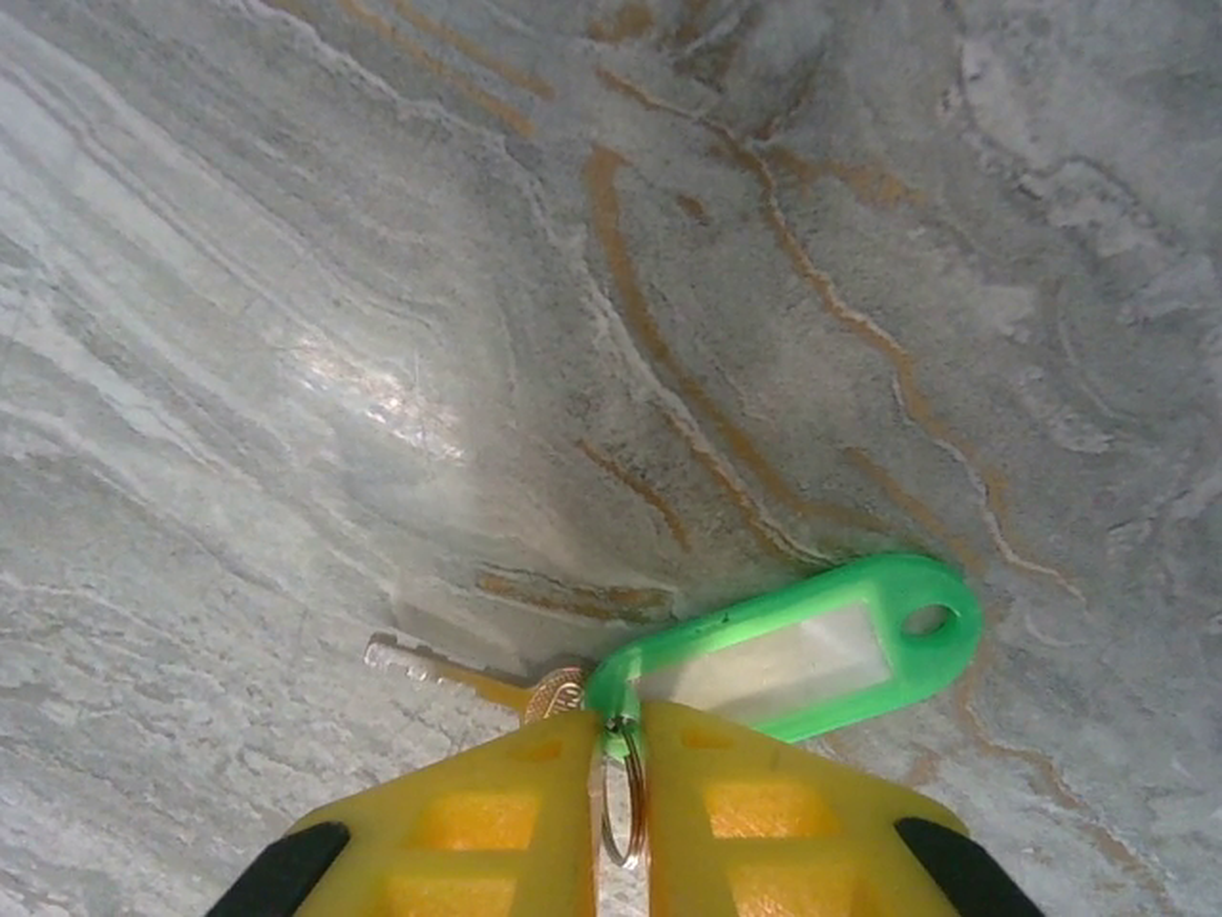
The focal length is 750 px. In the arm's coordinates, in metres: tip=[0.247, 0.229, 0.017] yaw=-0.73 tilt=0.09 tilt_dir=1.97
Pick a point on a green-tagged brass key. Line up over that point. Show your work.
Green-tagged brass key: pixel (793, 650)
Going straight down, the gripper lands at: (624, 712)
Offset right in the picture ~ 0.020 m
Offset up in the picture ~ 0.012 m
Picture right, in the arm's axes = (cos(yaw), sin(yaw)) = (cos(-0.73), sin(-0.73)) = (0.745, -0.667)
Picture up, in the arm's axes = (-sin(yaw), cos(yaw)) = (0.667, 0.745)
Move = offset right * picture right + offset up * picture up = 0.020 * (0.745, -0.667) + 0.012 * (0.667, 0.745) = (0.023, -0.004) m
Goal = tip + move = (0.247, 0.229) + (0.023, -0.004) = (0.270, 0.225) m
Distance to move = sqrt(0.023**2 + (-0.004)**2) = 0.023 m
Lined up to begin with (within 0.02 m)? 0.023 >= 0.02, so no
